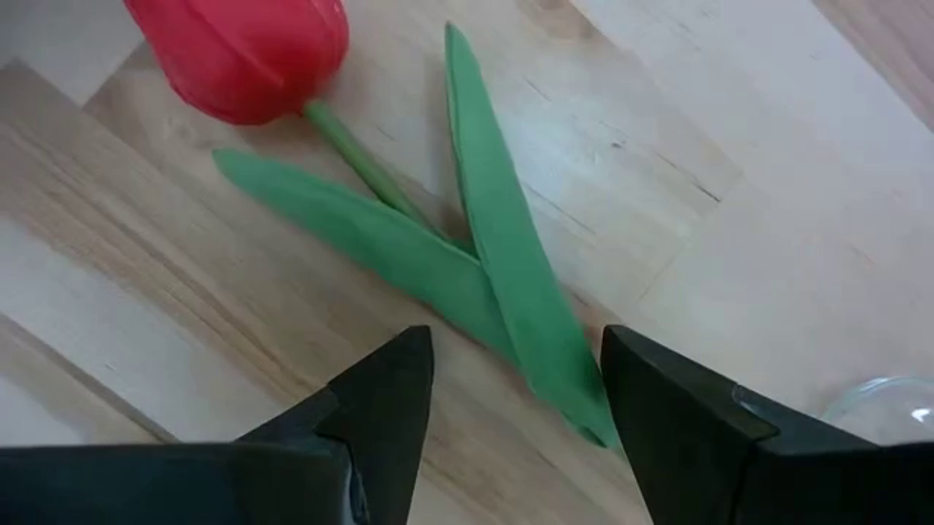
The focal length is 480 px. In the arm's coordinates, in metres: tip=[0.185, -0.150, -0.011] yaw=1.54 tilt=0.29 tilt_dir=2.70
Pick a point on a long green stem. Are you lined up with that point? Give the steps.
Long green stem: pixel (315, 111)
Going straight down, the gripper lands at: (515, 349)
Error right in the image ≈ -0.044 m
Error up in the image ≈ 0.053 m
Image right, in the arm's axes = (cos(yaw), sin(yaw)) = (cos(1.54), sin(1.54)) = (0.031, 1.000)
Image up, in the arm's axes = (-sin(yaw), cos(yaw)) = (-1.000, 0.031)
Move = error right * image right + error up * image up = -0.044 * (0.031, 1.000) + 0.053 * (-1.000, 0.031) = (-0.054, -0.042) m
New position = tip + move = (0.185, -0.150) + (-0.054, -0.042) = (0.131, -0.192) m
Distance to move = sqrt((-0.054)^2 + (-0.042)^2) = 0.068 m
Lined up (within 0.02 m)? 0.068 >= 0.02, so no
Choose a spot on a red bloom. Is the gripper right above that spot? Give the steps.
Red bloom: pixel (248, 51)
Going straight down, the gripper lands at: (515, 349)
Error right in the image ≈ -0.051 m
Error up in the image ≈ 0.057 m
Image right, in the arm's axes = (cos(yaw), sin(yaw)) = (cos(1.54), sin(1.54)) = (0.031, 1.000)
Image up, in the arm's axes = (-sin(yaw), cos(yaw)) = (-1.000, 0.031)
Move = error right * image right + error up * image up = -0.051 * (0.031, 1.000) + 0.057 * (-1.000, 0.031) = (-0.059, -0.049) m
New position = tip + move = (0.185, -0.150) + (-0.059, -0.049) = (0.126, -0.199) m
Distance to move = sqrt((-0.059)^2 + (-0.049)^2) = 0.077 m
Lined up (within 0.02 m)? 0.077 >= 0.02, so no
